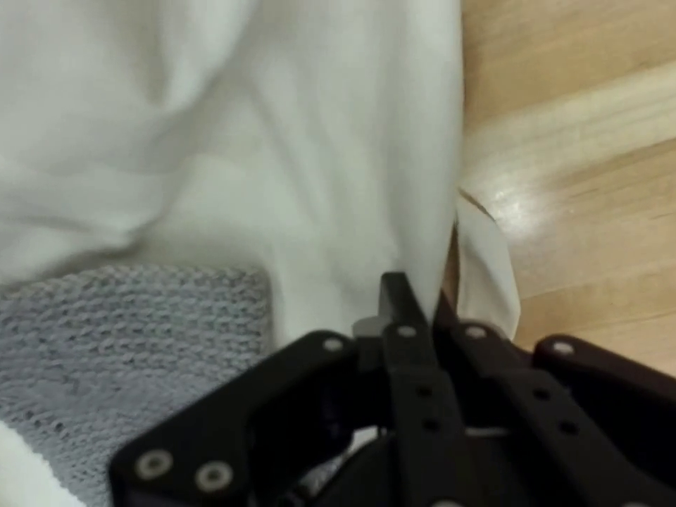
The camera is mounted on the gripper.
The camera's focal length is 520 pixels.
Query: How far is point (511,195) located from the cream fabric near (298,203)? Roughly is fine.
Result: 3 inches.
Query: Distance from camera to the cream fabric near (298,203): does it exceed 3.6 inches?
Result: Yes.
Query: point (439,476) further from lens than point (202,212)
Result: No.
